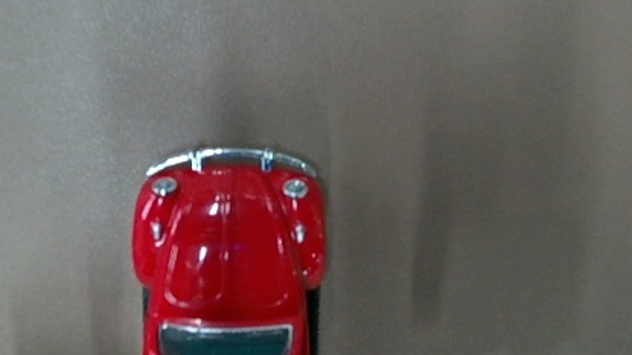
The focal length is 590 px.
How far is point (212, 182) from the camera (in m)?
0.13
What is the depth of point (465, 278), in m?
0.16
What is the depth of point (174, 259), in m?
0.13
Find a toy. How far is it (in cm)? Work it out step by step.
Position in the image: (230, 249)
Edge pixels: (143, 339), (314, 339)
Apparent size = 314 − 143 = 171 px
True size ≈ 3.8 cm
Depth = focal length × true size / apparent size = 590 × 3.8 / 171 = 13.1 cm
